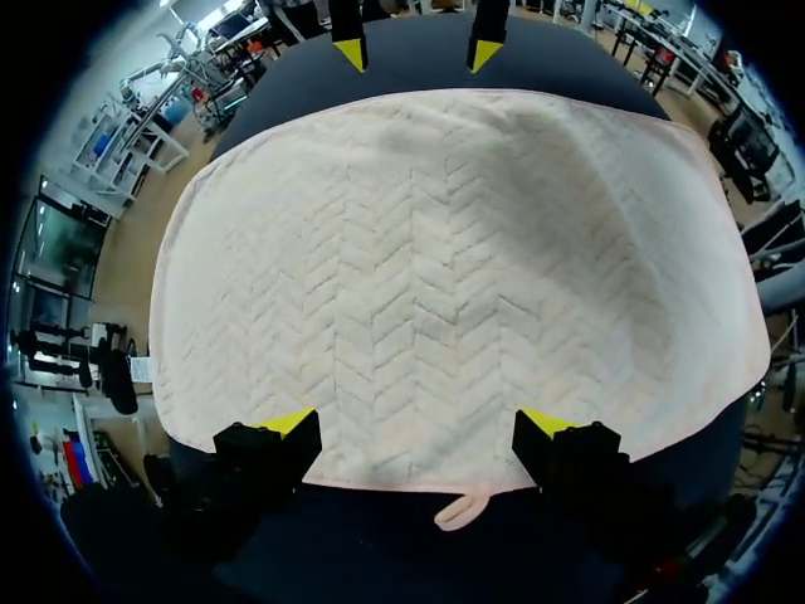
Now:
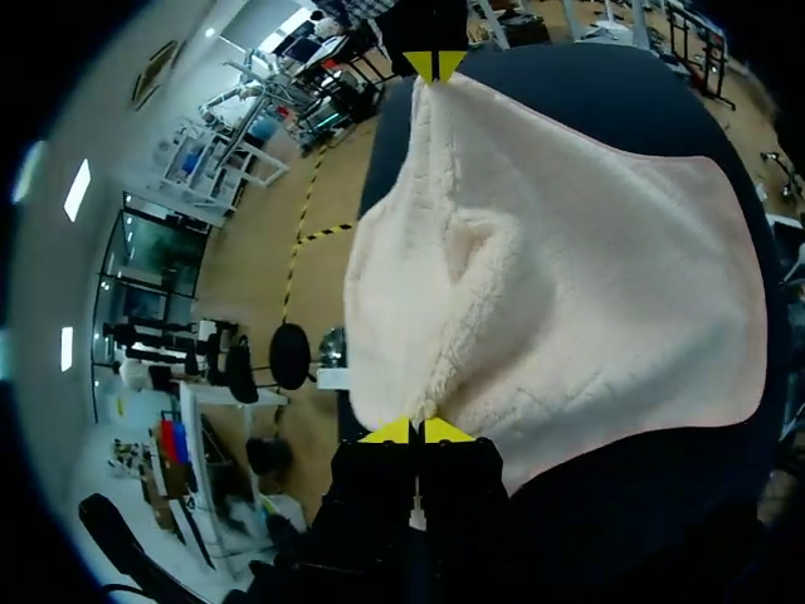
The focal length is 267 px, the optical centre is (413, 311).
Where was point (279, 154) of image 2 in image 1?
[184, 138]
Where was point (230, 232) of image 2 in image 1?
[127, 224]
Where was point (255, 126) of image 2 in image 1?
[170, 108]
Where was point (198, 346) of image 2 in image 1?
[90, 354]
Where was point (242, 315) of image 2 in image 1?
[130, 317]
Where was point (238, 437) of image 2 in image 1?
[138, 456]
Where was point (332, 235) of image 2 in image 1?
hidden
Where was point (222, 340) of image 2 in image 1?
[112, 345]
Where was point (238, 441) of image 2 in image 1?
[138, 460]
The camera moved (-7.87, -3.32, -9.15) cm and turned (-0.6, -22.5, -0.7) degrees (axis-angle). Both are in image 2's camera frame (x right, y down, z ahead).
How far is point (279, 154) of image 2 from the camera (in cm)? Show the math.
Match in image 1: (184, 138)
Lens distortion: too large to triangulate
Estimated depth ≈ 243.8 cm
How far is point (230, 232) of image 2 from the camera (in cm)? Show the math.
Match in image 1: (127, 224)
Lens distortion: too large to triangulate
Estimated depth ≈ 271.3 cm
